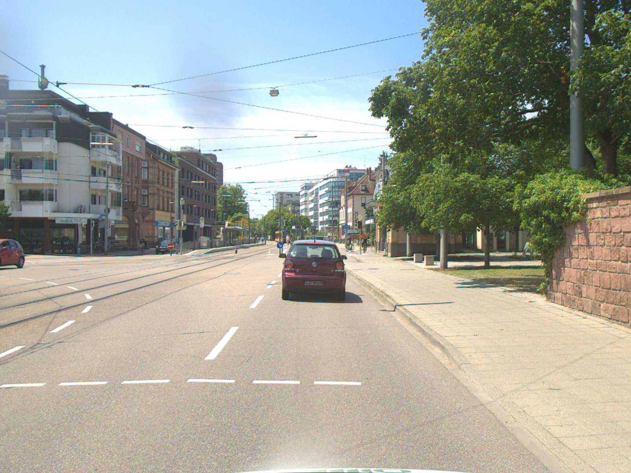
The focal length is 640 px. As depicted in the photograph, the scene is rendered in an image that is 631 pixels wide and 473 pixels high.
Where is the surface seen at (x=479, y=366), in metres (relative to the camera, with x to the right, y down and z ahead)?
(1.96, 1.48, 7.59)

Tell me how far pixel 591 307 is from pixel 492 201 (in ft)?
60.9

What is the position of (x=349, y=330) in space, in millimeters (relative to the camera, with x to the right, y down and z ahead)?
(575, 1524, 10871)

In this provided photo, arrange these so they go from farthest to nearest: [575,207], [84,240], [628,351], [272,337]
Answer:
1. [84,240]
2. [575,207]
3. [272,337]
4. [628,351]

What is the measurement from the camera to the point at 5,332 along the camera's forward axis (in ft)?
37.1

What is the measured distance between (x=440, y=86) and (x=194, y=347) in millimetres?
9344

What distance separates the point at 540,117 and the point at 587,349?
1144cm

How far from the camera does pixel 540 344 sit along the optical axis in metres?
8.61

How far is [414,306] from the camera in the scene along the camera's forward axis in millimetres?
13637

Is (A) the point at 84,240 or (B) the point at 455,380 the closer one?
(B) the point at 455,380

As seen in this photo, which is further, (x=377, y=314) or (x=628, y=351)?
(x=377, y=314)

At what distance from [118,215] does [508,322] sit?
212 ft

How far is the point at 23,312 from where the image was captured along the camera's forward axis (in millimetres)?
14257

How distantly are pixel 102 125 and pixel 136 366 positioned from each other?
6963cm

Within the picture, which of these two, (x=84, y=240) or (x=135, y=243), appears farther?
(x=135, y=243)

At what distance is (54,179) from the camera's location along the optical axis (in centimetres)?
5956

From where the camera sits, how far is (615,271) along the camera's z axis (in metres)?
10.1

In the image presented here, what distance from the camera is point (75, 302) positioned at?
16.4 meters

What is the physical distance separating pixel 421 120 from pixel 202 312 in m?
8.34

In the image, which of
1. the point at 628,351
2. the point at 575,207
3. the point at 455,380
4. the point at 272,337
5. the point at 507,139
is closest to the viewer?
the point at 455,380

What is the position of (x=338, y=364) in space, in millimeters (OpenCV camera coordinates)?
(283, 1511, 7904)

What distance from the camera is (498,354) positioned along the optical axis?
319 inches

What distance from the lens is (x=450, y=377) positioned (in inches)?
283
